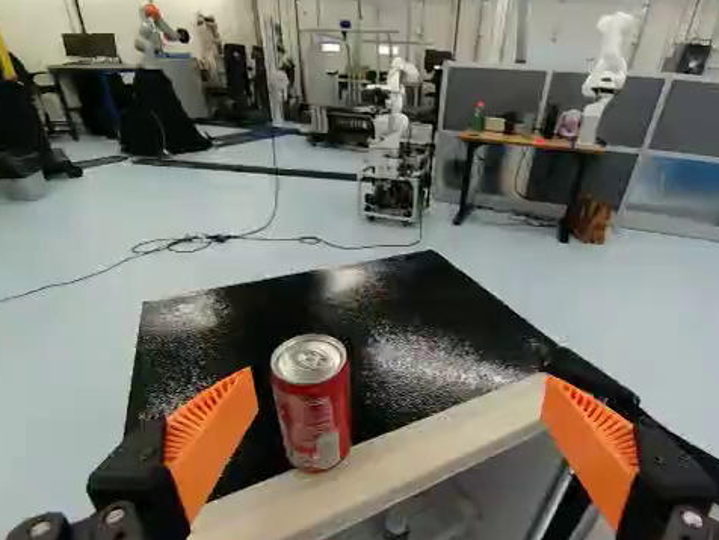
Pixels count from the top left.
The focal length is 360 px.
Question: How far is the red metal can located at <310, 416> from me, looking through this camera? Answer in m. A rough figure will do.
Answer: Its depth is about 0.26 meters.

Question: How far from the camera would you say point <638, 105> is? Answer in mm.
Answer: 2805 millimeters, roughly.

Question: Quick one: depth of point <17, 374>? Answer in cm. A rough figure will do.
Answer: Its depth is about 153 centimeters.

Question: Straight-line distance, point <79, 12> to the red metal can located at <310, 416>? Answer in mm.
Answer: Roughly 7605 millimeters in a straight line.

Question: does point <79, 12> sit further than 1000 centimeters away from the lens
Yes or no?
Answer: no

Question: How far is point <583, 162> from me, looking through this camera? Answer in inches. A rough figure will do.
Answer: 112 inches, roughly.

